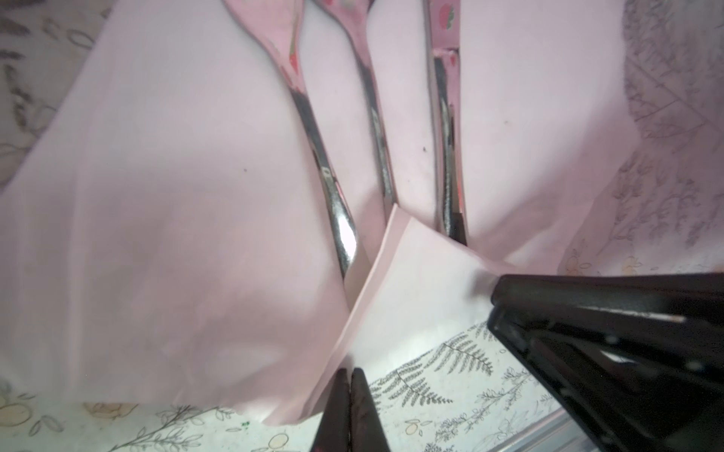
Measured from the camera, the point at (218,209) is 3.2 in away.
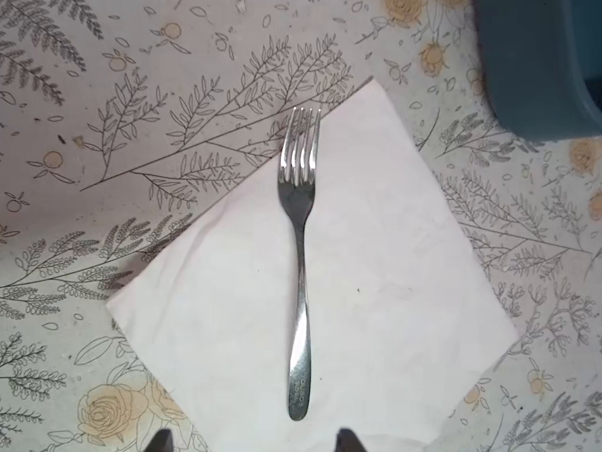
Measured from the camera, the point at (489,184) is 11.3 in away.
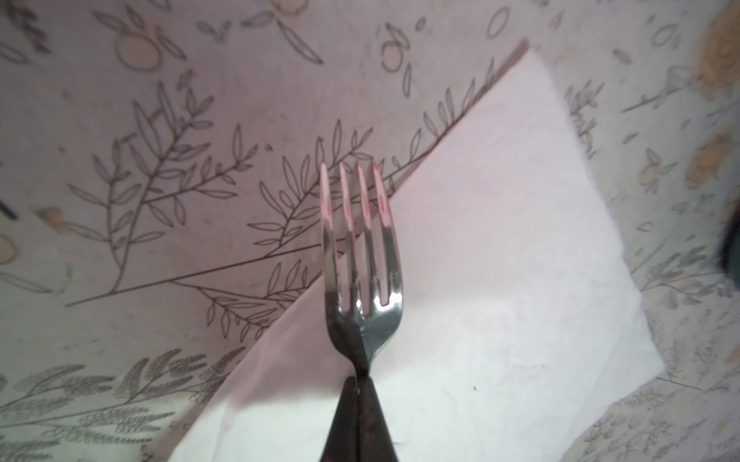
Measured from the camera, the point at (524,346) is 4.6 in away.
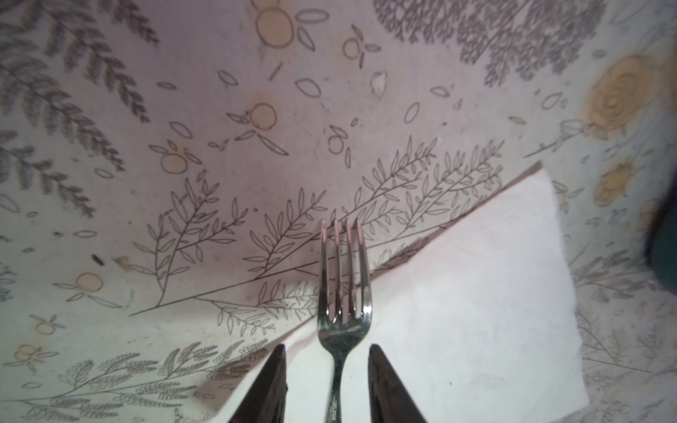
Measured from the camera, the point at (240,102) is 3.1 in away.
